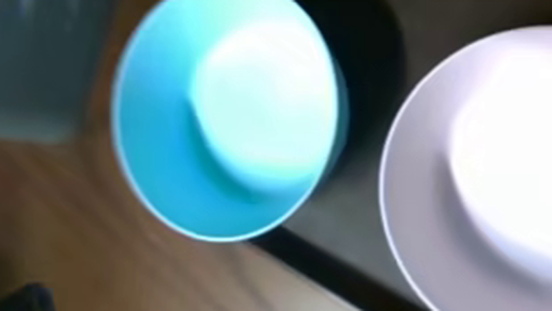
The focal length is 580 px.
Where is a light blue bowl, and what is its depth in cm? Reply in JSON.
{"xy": [229, 102], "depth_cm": 30.8}
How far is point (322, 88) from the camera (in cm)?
28.4
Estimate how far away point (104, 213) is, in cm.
35.1
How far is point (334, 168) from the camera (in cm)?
28.5
